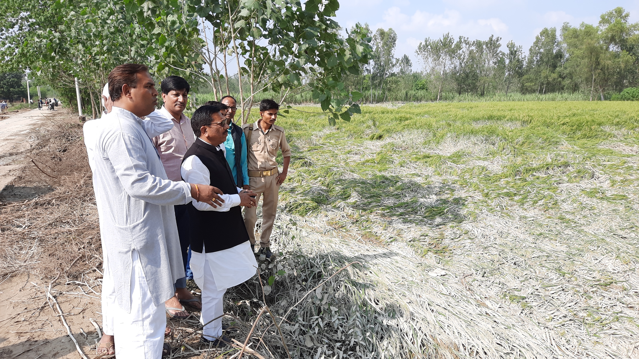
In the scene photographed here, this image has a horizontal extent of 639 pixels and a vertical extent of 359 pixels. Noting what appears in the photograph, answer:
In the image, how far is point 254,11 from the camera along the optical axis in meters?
3.06

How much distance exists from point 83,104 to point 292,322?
2626 centimetres

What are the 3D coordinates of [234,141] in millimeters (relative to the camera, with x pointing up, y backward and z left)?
(338, -3252, 749)

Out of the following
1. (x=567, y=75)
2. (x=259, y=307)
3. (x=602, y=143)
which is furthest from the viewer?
(x=567, y=75)

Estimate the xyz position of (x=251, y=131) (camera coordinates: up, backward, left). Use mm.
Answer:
(472, -3637, 674)

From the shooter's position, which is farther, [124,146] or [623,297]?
[623,297]

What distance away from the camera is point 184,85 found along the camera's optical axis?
2.79 meters

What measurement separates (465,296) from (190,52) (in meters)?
3.51

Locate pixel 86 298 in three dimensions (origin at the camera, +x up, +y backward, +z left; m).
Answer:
(-0.95, -2.95, 1.85)

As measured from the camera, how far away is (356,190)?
6.04m

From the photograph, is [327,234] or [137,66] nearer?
[137,66]

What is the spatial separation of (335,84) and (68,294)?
281 cm

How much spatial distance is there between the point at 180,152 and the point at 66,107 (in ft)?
100

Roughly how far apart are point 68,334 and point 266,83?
9.41 ft

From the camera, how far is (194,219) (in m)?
2.24

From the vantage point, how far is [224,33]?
147 inches

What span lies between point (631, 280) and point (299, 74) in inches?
139

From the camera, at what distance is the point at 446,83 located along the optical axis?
152ft

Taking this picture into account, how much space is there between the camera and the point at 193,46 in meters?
3.69

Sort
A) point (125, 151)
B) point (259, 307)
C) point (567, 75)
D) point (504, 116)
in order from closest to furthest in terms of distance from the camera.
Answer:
point (125, 151) → point (259, 307) → point (504, 116) → point (567, 75)

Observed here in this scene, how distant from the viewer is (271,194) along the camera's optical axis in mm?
3676

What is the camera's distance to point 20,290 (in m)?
3.08

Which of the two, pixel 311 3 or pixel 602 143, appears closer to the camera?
pixel 311 3
